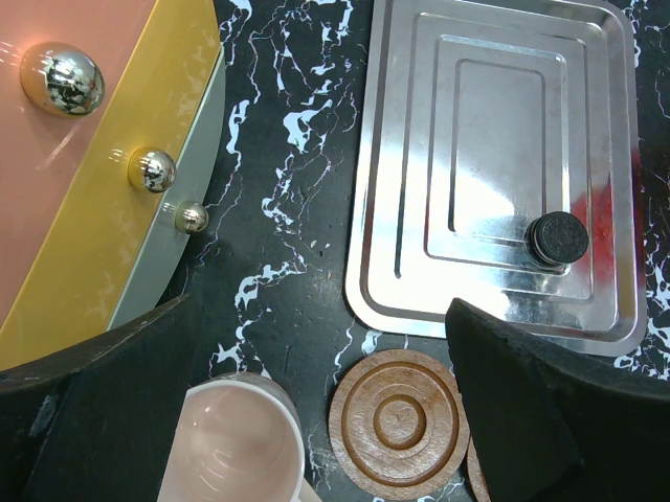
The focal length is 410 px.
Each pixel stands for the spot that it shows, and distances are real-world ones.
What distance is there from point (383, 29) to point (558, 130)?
0.189m

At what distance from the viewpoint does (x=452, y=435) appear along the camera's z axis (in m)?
0.311

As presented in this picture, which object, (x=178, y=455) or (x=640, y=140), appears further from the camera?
(x=640, y=140)

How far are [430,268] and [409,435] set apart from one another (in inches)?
5.23

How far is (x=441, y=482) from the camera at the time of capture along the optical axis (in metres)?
0.302

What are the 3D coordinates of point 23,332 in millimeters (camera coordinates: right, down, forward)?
(-117, 30, 156)

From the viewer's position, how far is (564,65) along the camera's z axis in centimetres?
39.6

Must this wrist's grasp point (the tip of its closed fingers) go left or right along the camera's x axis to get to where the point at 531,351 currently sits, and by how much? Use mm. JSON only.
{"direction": "right", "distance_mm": 47}

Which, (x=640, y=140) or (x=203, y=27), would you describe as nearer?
(x=203, y=27)

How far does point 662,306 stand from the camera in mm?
356

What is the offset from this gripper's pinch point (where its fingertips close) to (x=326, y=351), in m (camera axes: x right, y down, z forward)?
(0.001, 0.058, 0.175)

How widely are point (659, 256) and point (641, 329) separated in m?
0.075

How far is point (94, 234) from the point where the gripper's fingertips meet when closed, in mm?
111

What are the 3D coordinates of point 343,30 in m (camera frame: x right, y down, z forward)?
(0.016, -0.210, 0.383)

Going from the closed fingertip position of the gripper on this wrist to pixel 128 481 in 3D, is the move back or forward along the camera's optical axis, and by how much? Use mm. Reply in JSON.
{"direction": "back", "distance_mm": 53}

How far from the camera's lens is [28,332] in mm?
159

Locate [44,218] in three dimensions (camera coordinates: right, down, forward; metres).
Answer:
(-0.104, -0.013, 0.149)

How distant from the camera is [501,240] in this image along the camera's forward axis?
0.355 metres

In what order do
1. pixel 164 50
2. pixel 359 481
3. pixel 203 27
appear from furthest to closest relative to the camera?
pixel 359 481 > pixel 203 27 > pixel 164 50

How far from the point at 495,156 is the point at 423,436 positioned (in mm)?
248

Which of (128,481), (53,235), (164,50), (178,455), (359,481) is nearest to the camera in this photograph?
(128,481)

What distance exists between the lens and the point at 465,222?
0.355 metres

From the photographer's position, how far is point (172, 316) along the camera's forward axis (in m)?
0.122

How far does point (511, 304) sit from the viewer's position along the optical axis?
13.53 inches

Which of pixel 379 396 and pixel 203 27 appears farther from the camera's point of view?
pixel 379 396

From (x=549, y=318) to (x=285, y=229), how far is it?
0.235 metres

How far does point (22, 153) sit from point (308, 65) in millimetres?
291
